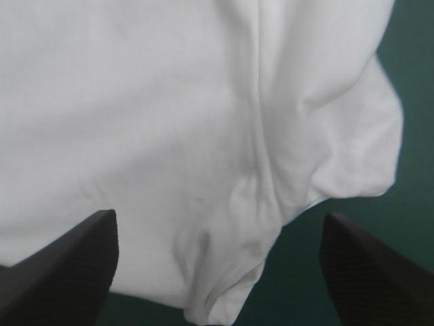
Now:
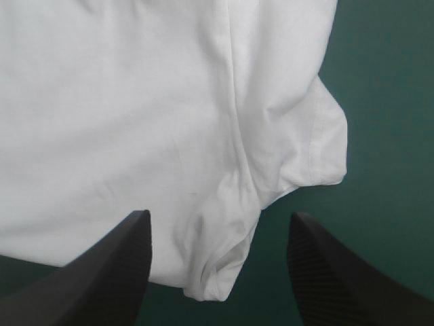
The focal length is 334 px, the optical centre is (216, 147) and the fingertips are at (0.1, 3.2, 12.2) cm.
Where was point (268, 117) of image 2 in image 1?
[304, 111]
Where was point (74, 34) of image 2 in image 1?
out of view
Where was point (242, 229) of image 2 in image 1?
[258, 251]
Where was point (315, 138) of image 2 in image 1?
[358, 137]
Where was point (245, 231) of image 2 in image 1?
[262, 254]
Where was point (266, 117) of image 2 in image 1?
[301, 110]
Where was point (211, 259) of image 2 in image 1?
[219, 286]
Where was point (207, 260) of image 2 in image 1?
[213, 287]
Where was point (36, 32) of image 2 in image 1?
out of view
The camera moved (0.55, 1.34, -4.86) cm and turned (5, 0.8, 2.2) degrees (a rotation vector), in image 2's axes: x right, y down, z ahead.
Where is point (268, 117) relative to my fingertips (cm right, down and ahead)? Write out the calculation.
Same point in image 1: (304, 111)
Lens distortion: small
Corrected for the turn = (304, 111) rotated by (-5, -0.8, -2.2) degrees = (298, 137)
Disparity in x = 298 - 268 = 30 px
Pixels from centre = 298 - 216 = 82 px
Depth = (focal length * move right - pixels from centre * move ahead) / disparity = (334 * 0.55 - 82 * (-4.86)) / 30 = (183.7 - (-398.52)) / 30 = 582.22 / 30 = 19.4 cm
Right of the camera = (x - centre x) * depth / focal length = (268 - 216) * 19.4 / 334 = 3.0 cm
Down from the camera = (y - centre y) * depth / focal length = (117 - 147) * 19.4 / 334 = -1.7 cm
From the fingertips = (right, down, depth) - fingertips = (3.0, -1.7, 19.4) - (0.1, 3.2, 12.2) = (2.9, -4.9, 7.2) cm
If I closed now, would that point be between the fingertips? no
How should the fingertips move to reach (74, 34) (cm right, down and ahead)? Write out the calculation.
Same point in image 1: out of view, so can't triangulate
Estimated depth ≈ 23.6 cm
Right of the camera ≈ -9.9 cm
Down from the camera ≈ -7.9 cm
From the fingertips = (right, down, depth) - fingertips = (-9.9, -7.9, 23.6) - (0.1, 3.2, 12.2) = (-10.0, -11.1, 11.4) cm
If I closed now, would that point be between the fingertips? no
